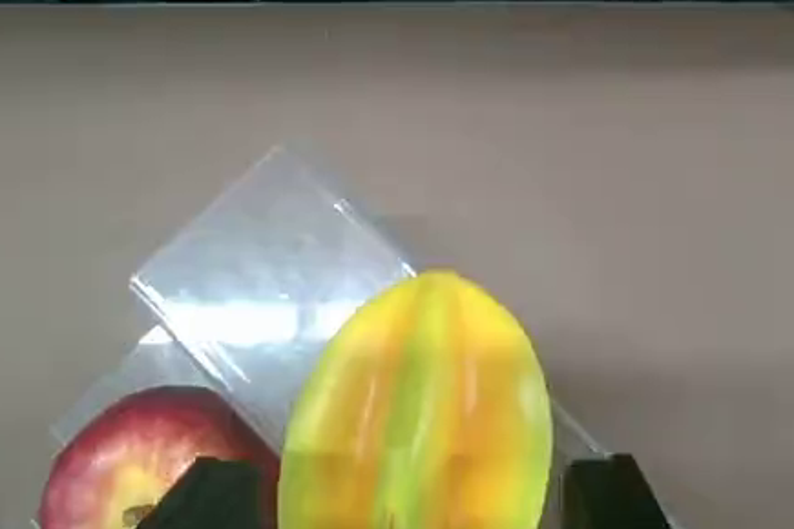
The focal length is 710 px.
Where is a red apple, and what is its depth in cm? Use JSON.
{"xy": [132, 453], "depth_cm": 22.6}
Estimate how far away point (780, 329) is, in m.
0.388
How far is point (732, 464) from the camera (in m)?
0.378
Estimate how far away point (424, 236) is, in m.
0.394
